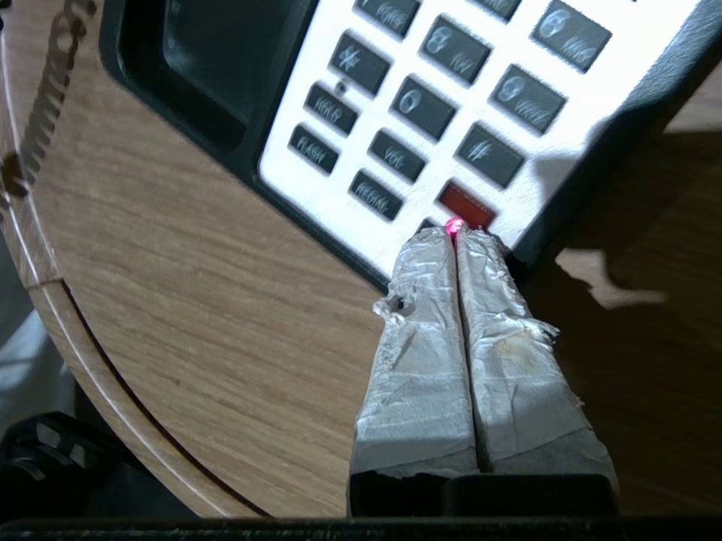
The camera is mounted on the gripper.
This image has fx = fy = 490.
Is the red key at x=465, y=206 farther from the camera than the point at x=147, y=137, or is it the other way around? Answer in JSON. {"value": "point at x=147, y=137"}
